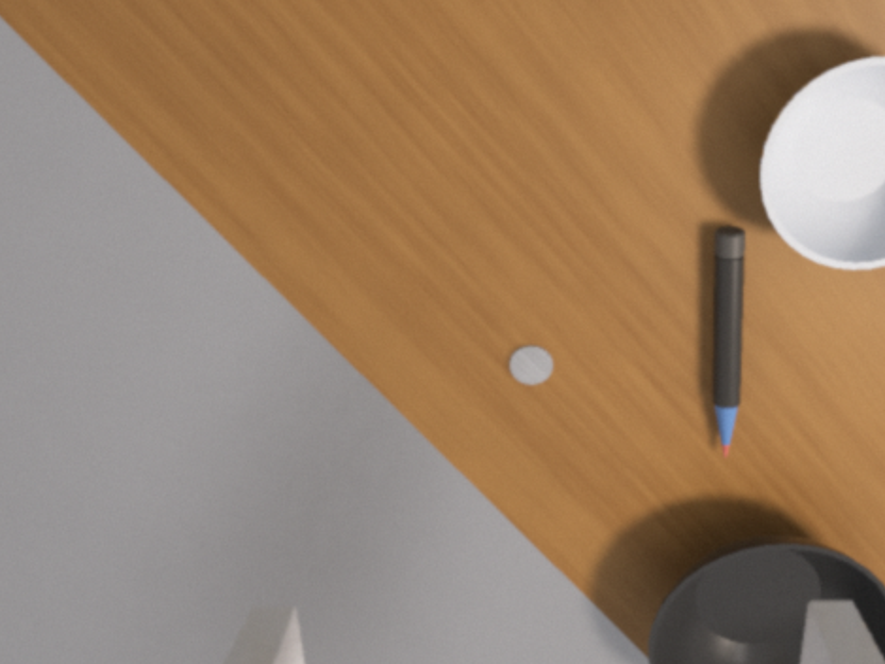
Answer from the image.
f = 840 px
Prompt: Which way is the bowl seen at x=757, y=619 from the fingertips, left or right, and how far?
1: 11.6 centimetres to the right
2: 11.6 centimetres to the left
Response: 1

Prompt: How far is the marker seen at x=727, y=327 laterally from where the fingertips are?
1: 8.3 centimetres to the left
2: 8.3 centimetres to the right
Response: 2

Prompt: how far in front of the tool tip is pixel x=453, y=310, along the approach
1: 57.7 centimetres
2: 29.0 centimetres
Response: 2

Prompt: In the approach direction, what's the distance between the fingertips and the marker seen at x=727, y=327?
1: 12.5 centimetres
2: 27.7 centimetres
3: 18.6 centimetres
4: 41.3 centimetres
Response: 2

